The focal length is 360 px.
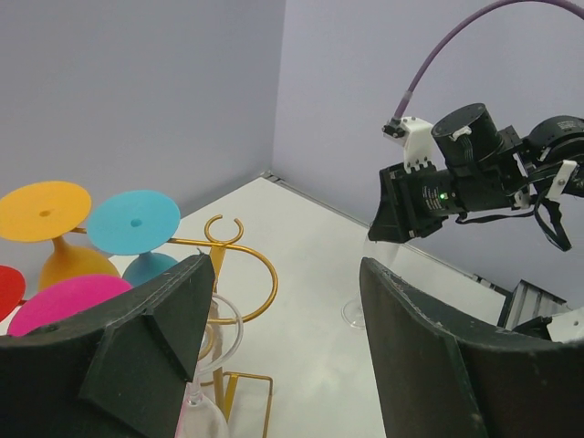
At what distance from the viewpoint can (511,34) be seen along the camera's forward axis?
0.644m

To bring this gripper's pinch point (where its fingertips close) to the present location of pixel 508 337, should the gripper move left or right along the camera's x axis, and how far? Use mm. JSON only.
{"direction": "right", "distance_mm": 45}

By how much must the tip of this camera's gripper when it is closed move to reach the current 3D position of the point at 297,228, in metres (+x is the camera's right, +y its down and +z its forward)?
(0.007, -0.001, 0.726)

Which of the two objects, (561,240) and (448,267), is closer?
(561,240)

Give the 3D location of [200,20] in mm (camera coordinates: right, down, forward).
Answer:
(-188, -396, 694)

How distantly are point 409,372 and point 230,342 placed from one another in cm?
16.8

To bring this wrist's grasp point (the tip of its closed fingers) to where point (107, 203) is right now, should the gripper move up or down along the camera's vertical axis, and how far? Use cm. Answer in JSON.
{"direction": "up", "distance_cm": 3.3}

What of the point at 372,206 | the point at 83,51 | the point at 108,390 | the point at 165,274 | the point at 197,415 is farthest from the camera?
the point at 372,206

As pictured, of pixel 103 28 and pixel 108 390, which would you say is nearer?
pixel 108 390

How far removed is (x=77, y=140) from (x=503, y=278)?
3.050 ft

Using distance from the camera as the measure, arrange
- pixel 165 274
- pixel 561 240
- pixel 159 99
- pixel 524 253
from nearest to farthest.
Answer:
pixel 165 274 < pixel 561 240 < pixel 159 99 < pixel 524 253

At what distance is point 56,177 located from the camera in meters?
0.606

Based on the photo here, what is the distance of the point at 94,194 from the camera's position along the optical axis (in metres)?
0.679

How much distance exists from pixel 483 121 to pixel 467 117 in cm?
1.6

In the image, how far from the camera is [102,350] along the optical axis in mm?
68

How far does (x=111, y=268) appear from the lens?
0.378 meters

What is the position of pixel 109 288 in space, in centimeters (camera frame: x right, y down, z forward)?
(-13.3, 4.7, 25.3)

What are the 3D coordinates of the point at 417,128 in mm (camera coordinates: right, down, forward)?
(149, -116, 437)

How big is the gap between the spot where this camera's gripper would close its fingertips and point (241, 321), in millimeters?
111

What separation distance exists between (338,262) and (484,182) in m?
0.457

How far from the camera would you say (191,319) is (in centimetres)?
12.1

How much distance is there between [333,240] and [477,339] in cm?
79.2

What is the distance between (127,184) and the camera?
0.731m

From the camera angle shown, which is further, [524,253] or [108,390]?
[524,253]

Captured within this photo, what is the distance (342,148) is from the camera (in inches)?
36.96

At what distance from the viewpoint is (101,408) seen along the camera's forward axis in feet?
0.222

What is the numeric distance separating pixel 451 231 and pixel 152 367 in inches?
34.23
